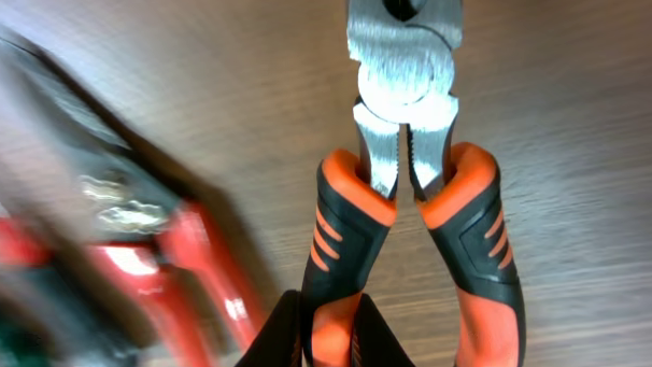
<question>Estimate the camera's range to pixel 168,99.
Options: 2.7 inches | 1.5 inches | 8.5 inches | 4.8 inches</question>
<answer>4.8 inches</answer>
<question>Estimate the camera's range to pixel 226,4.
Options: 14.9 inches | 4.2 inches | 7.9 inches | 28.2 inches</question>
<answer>4.2 inches</answer>
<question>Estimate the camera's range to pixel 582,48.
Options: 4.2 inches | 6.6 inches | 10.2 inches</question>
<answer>4.2 inches</answer>
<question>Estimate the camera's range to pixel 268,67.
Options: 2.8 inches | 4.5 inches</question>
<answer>4.5 inches</answer>
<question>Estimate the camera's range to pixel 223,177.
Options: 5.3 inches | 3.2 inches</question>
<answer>5.3 inches</answer>
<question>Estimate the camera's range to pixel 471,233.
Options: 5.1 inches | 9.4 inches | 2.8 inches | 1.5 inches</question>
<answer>2.8 inches</answer>
